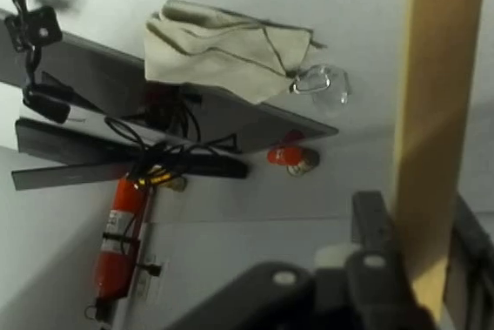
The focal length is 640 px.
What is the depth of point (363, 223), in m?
0.15
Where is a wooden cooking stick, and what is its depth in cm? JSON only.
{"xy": [440, 83], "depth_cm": 13.2}
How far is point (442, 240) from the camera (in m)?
0.15
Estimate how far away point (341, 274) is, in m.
0.13
